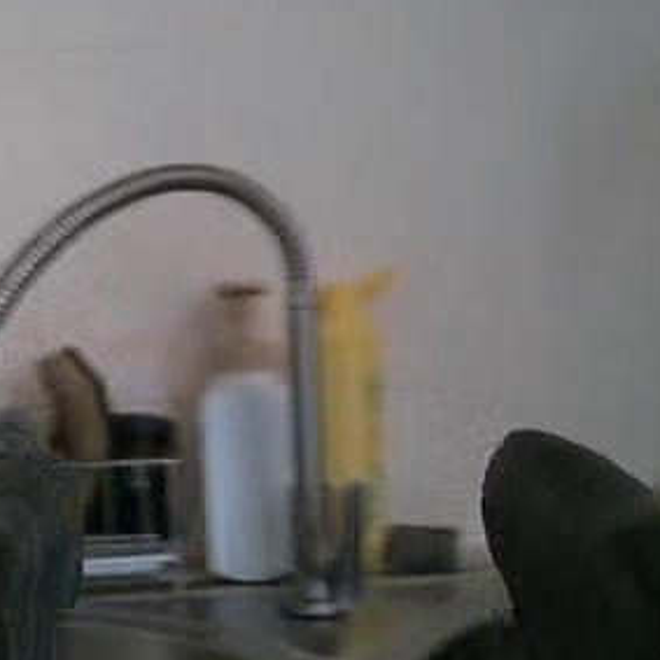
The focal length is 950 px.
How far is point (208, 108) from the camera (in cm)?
62.4
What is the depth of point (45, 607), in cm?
7.9
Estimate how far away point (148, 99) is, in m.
0.62
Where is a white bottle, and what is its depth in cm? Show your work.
Pixel: (243, 404)
Edges: (239, 285), (250, 578)
Apparent size = sqrt((250 - 239)**2 + (578 - 285)**2) = 293 px
Physical size ~ 18.5 cm
Distance from the camera = focal length * physical size / apparent size = 950 * 18.5 / 293 = 60.0 cm
